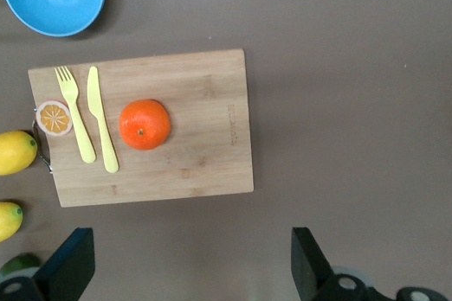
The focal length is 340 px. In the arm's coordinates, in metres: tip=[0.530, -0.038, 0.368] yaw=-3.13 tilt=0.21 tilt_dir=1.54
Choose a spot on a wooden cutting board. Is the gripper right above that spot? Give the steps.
Wooden cutting board: pixel (194, 87)
Going straight down, the gripper lands at: (209, 78)
Gap right in the picture ~ -0.024 m
Gap up in the picture ~ -0.015 m
Picture right, in the arm's axes = (cos(yaw), sin(yaw)) = (cos(-3.13), sin(-3.13)) = (-1.000, -0.012)
Picture up, in the arm's axes = (-sin(yaw), cos(yaw)) = (0.012, -1.000)
Move = gap right * picture right + gap up * picture up = -0.024 * (-1.000, -0.012) + (-0.015) * (0.012, -1.000) = (0.024, 0.015) m
Goal = tip + move = (0.530, -0.038) + (0.024, 0.015) = (0.554, -0.023) m
Distance to move = sqrt(0.024**2 + 0.015**2) = 0.028 m
Lined up (within 0.02 m)? 0.028 >= 0.02, so no
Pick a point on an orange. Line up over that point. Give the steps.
Orange: pixel (144, 124)
Going straight down, the gripper lands at: (209, 78)
Gap right in the picture ~ -0.093 m
Gap up in the picture ~ -0.052 m
Picture right, in the arm's axes = (cos(yaw), sin(yaw)) = (cos(-3.13), sin(-3.13)) = (-1.000, -0.012)
Picture up, in the arm's axes = (-sin(yaw), cos(yaw)) = (0.012, -1.000)
Move = gap right * picture right + gap up * picture up = -0.093 * (-1.000, -0.012) + (-0.052) * (0.012, -1.000) = (0.092, 0.053) m
Goal = tip + move = (0.530, -0.038) + (0.092, 0.053) = (0.622, 0.015) m
Distance to move = sqrt(0.092**2 + 0.053**2) = 0.106 m
Lined up to begin with (within 0.02 m)? 0.106 >= 0.02, so no
